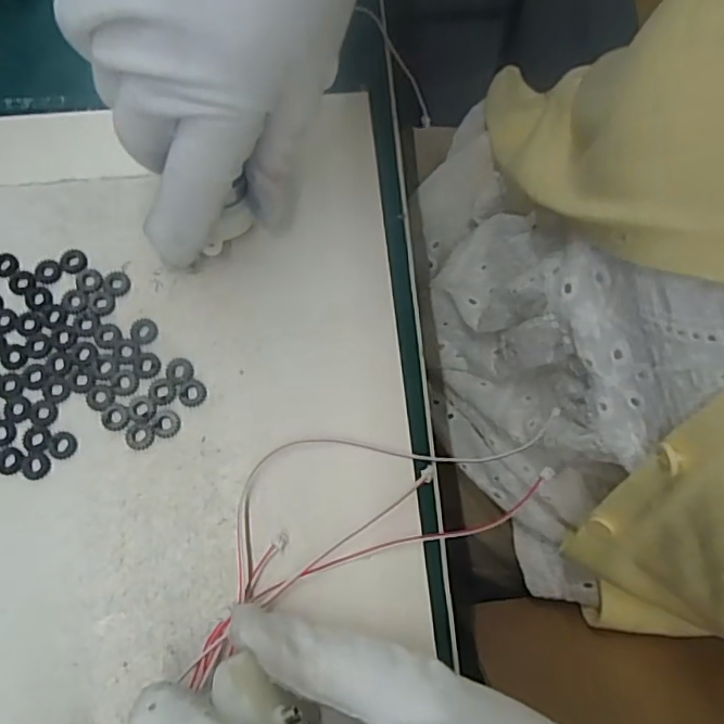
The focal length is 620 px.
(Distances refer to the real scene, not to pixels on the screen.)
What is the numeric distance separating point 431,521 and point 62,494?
0.440ft

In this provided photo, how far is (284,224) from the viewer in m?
0.256

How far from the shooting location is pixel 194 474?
0.218 metres

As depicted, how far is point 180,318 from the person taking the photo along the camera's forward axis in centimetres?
23.7

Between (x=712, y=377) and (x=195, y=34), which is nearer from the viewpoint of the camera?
(x=195, y=34)

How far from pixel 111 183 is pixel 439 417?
228mm

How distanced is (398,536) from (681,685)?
19.3 centimetres

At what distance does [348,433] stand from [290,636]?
77 mm

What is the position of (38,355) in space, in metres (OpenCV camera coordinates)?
(-0.127, -0.002, 0.226)

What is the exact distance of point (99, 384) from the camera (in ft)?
0.737

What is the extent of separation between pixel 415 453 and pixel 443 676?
77mm

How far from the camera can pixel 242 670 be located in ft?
0.557

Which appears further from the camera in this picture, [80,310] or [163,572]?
[80,310]

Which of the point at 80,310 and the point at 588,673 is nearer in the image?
the point at 80,310

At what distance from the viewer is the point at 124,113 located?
19.6 centimetres

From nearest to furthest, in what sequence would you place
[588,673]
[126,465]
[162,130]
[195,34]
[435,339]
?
[195,34] < [162,130] < [126,465] < [588,673] < [435,339]

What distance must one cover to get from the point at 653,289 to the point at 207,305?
0.164 m

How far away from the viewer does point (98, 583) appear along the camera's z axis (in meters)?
0.201

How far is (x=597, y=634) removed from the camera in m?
0.338

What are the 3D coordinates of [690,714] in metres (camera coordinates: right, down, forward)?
(0.150, 0.167, 0.299)

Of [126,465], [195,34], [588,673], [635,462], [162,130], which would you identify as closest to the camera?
[195,34]

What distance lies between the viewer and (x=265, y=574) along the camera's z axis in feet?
0.674

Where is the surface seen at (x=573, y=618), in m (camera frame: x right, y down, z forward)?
(0.112, 0.143, 0.347)
